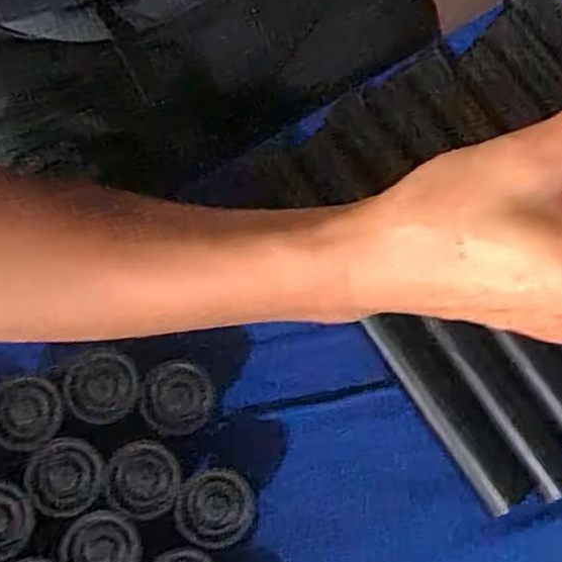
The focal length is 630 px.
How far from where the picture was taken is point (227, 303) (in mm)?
268

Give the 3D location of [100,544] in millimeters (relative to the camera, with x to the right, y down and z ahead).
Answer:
(-81, 120, 286)

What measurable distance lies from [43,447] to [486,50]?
30.7cm

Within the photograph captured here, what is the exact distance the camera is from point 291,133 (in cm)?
41.7

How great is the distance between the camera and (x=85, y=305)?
0.966ft

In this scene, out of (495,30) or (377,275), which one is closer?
(377,275)

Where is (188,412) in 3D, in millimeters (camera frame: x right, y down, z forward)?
(-43, 63, 301)

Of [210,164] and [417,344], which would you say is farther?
[210,164]

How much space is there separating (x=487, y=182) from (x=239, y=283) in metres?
0.104

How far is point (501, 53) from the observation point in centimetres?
35.0

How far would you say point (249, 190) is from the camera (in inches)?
16.20

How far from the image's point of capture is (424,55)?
35.4cm

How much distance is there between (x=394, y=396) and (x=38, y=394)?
180 mm

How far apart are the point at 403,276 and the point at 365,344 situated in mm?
115

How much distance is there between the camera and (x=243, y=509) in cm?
29.0

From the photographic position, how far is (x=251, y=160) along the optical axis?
41.6 cm

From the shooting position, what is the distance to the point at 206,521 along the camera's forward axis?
0.942 feet

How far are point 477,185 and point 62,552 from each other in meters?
0.237

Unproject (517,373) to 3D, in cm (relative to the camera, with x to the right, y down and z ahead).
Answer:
(11.9, 4.7, 30.9)

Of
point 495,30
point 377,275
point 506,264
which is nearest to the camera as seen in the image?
point 506,264

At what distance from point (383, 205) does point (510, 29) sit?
18.0cm

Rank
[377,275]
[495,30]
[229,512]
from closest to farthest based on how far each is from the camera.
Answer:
1. [377,275]
2. [229,512]
3. [495,30]

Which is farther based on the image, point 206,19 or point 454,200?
point 206,19
